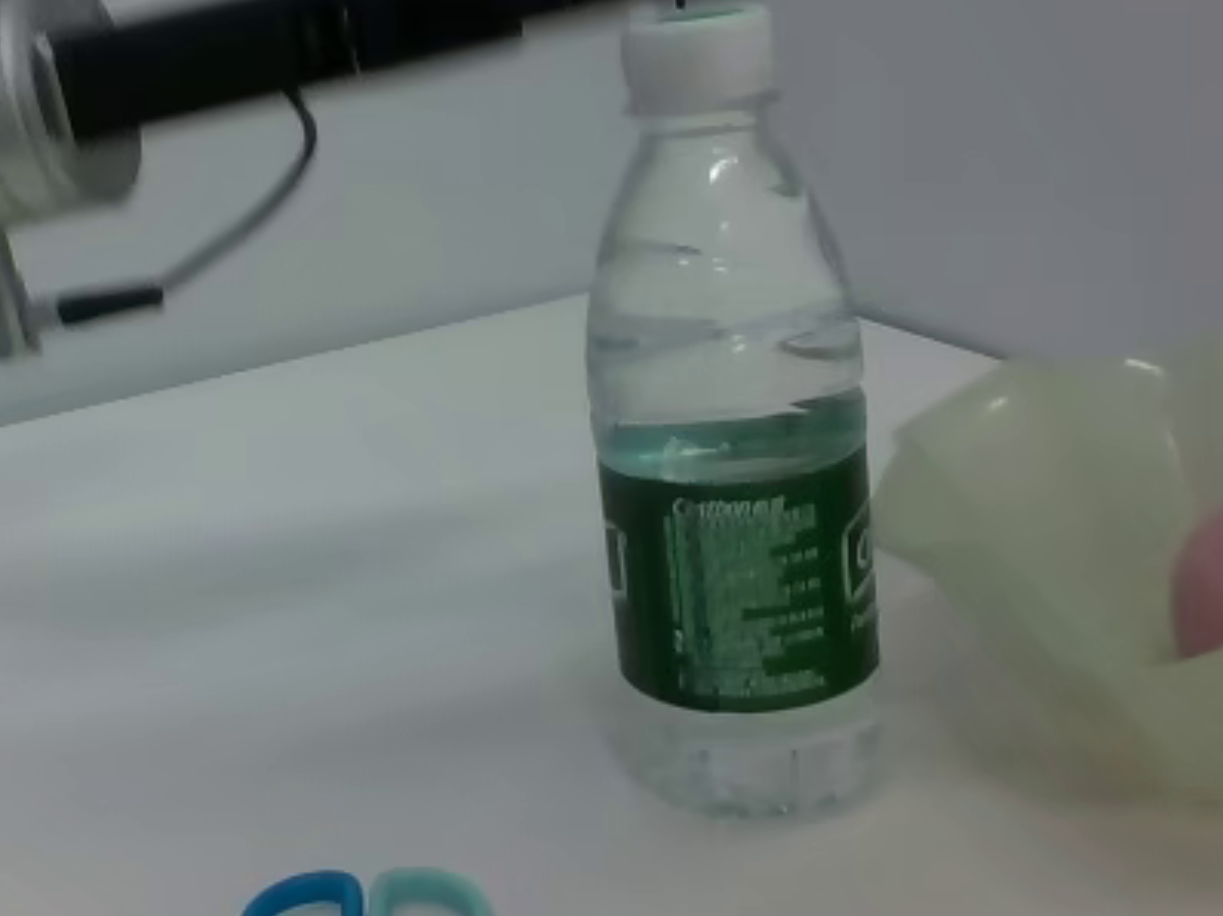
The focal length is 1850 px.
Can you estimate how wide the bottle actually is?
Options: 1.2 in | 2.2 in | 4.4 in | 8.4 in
2.2 in
